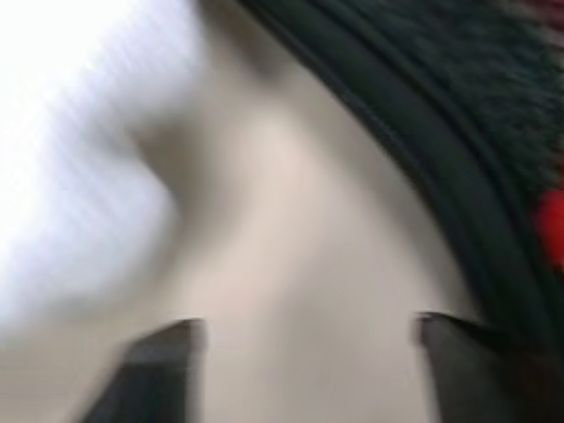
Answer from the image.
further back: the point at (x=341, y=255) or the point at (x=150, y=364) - The point at (x=341, y=255).
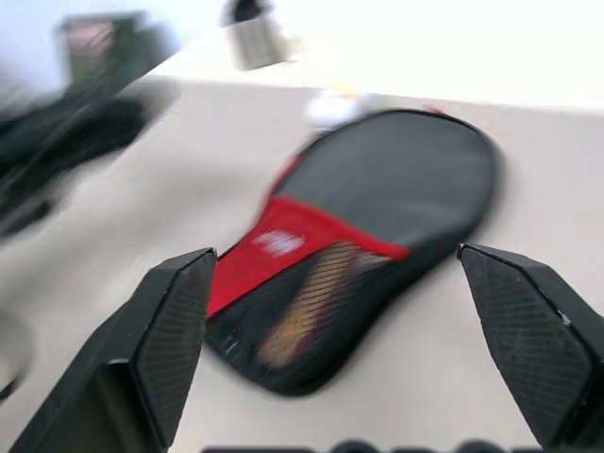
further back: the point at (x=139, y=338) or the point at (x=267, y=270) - The point at (x=267, y=270).
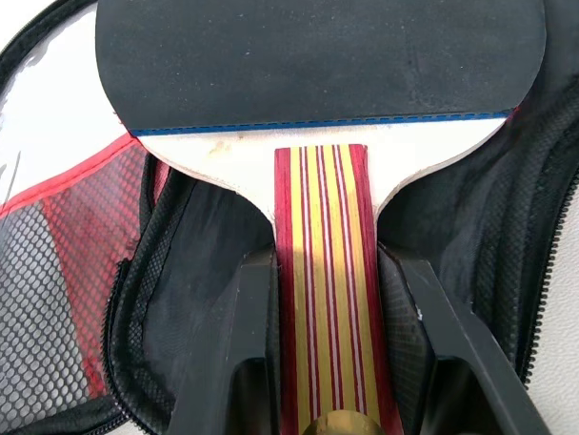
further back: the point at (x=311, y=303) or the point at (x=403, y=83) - The point at (x=403, y=83).
